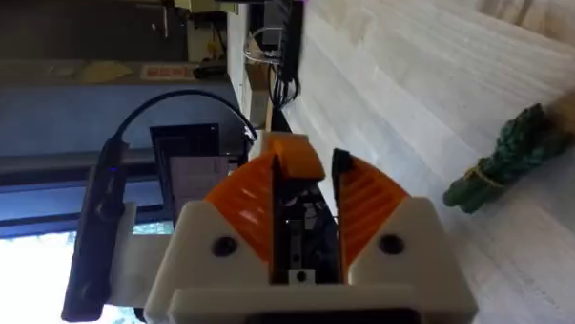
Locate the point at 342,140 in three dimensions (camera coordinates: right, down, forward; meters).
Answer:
(0.081, -0.032, 0.511)

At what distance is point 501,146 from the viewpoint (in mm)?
218

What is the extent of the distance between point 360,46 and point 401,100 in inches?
4.58

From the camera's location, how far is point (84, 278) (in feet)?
0.887

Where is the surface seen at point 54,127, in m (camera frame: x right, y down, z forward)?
(-1.556, -0.231, 2.385)

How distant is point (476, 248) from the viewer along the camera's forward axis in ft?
0.914

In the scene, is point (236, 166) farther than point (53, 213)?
No

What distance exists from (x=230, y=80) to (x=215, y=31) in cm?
117.0

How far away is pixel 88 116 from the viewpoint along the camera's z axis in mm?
2388

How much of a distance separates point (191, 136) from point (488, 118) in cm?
156.3

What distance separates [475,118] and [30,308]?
272.6 cm

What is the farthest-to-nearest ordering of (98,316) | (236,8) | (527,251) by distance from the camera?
(236,8) → (98,316) → (527,251)

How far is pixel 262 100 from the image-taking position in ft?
4.337

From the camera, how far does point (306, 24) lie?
0.628 meters

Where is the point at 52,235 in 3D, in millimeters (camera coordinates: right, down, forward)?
(-1639, 514, 2505)

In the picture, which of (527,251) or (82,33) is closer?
(527,251)

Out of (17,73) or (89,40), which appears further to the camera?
(89,40)

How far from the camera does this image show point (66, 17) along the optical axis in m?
3.664

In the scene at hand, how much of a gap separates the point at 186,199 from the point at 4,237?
81.47 inches

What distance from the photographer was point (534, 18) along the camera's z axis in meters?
0.223

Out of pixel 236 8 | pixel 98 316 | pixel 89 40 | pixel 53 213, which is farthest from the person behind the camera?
pixel 89 40

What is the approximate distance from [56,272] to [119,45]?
7.567 feet

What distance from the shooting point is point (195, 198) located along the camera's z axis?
1138mm
